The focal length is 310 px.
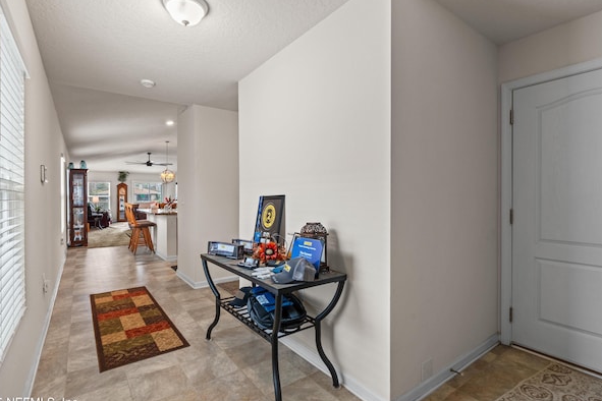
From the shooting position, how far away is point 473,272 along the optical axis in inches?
93.6

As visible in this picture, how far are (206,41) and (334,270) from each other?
2.03 metres

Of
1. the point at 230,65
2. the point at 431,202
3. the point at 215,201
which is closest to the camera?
the point at 431,202

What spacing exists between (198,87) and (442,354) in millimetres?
3411

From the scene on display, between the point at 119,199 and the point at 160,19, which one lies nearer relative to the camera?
the point at 160,19

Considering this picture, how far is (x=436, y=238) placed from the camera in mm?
2057

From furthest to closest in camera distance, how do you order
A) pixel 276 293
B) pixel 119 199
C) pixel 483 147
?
pixel 119 199
pixel 483 147
pixel 276 293

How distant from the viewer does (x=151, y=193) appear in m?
15.6

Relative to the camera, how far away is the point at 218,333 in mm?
2795

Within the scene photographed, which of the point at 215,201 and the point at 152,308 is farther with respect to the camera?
the point at 215,201

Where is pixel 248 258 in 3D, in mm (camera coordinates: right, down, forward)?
(-374, 404, 2169)

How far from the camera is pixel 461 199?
226 centimetres

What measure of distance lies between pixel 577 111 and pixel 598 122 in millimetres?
149

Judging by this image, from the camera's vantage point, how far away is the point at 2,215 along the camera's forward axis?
1.42 meters

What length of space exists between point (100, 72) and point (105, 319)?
247 centimetres

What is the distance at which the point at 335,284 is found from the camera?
83.6 inches

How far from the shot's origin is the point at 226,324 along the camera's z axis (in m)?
3.00

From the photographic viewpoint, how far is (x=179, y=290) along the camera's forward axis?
4038mm

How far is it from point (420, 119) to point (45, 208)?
3362 mm

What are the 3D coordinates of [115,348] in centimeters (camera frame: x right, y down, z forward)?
(-153, 122, 250)

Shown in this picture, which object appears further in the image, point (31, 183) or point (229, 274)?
point (229, 274)

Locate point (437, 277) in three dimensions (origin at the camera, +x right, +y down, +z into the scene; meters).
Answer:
(0.89, 0.51, 2.07)

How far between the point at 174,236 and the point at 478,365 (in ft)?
17.4
